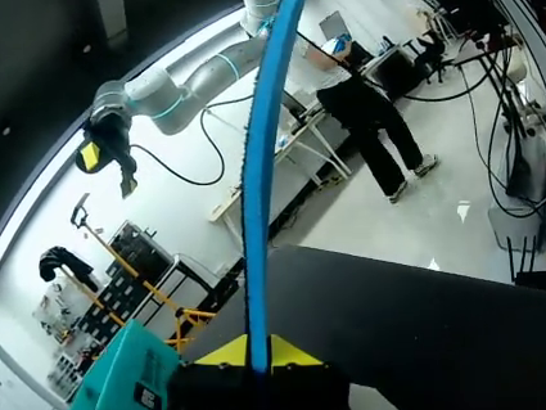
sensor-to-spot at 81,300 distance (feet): 8.2
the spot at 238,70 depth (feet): 2.2
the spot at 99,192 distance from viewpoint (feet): 8.7
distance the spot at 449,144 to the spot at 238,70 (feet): 6.5
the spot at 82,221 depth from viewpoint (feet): 6.4
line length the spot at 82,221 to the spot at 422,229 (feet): 8.6
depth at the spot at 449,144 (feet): 6.2
